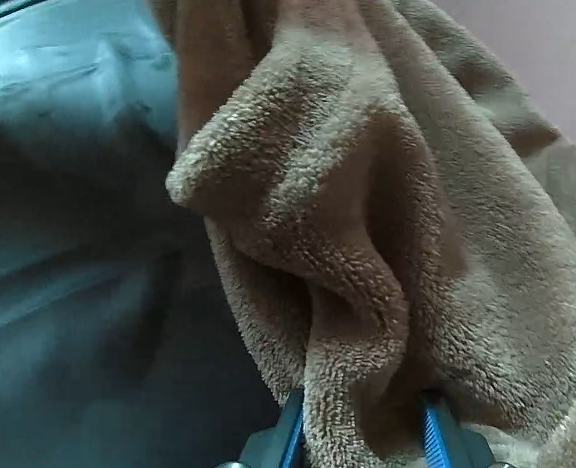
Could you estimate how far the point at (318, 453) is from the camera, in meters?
0.090 m
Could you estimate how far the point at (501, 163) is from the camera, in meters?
0.116 m
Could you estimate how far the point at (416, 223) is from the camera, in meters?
0.102 m
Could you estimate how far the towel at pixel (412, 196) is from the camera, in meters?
0.102 m
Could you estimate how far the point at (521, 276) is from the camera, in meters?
0.104 m
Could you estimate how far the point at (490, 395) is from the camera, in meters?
0.094 m
